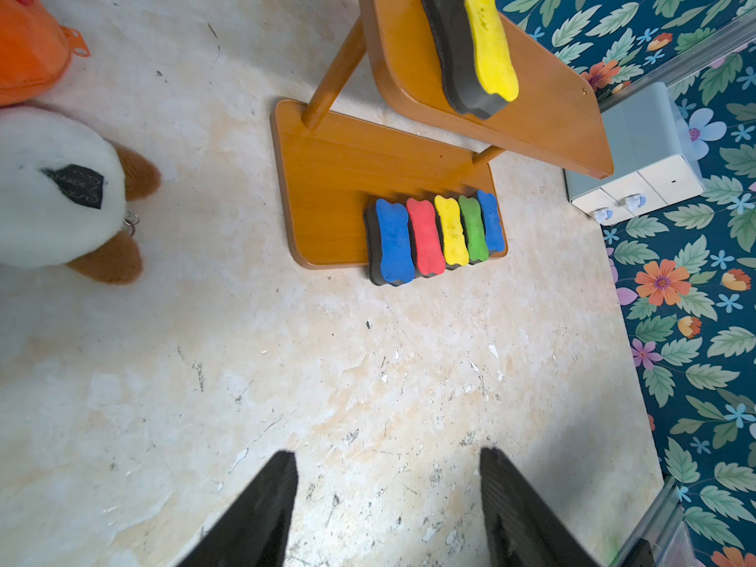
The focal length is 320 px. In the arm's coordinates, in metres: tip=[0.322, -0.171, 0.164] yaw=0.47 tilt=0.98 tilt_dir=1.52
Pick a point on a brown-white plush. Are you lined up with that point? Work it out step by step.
Brown-white plush: at (45, 182)
Where the gripper would land if it went straight down: (257, 432)
Offset right in the picture ≈ -0.121 m
Offset up in the picture ≈ 0.109 m
Picture right, in the arm's axes = (cos(yaw), sin(yaw)) = (cos(0.47), sin(0.47)) = (0.892, 0.453)
Picture up, in the arm's axes = (-sin(yaw), cos(yaw)) = (-0.453, 0.892)
Move = offset right × picture right + offset up × picture up = -0.121 × (0.892, 0.453) + 0.109 × (-0.453, 0.892) = (-0.157, 0.042) m
Goal = tip + move = (0.322, -0.171) + (-0.157, 0.042) = (0.165, -0.129) m
Distance to move = √((-0.157)² + 0.042²) = 0.163 m
Lined up (within 0.02 m)? 0.163 ≥ 0.02, so no
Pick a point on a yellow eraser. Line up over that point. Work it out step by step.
Yellow eraser: at (448, 207)
Where the gripper would land if it went straight down: (257, 432)
Offset right in the picture ≈ 0.155 m
Offset up in the picture ≈ 0.199 m
Picture right, in the arm's axes = (cos(yaw), sin(yaw)) = (cos(0.47), sin(0.47)) = (0.892, 0.453)
Picture up, in the arm's axes = (-sin(yaw), cos(yaw)) = (-0.453, 0.892)
Move = offset right × picture right + offset up × picture up = 0.155 × (0.892, 0.453) + 0.199 × (-0.453, 0.892) = (0.048, 0.248) m
Goal = tip + move = (0.322, -0.171) + (0.048, 0.248) = (0.370, 0.077) m
Distance to move = √(0.048² + 0.248²) = 0.253 m
Already lined up (within 0.02 m)? 0.253 ≥ 0.02, so no
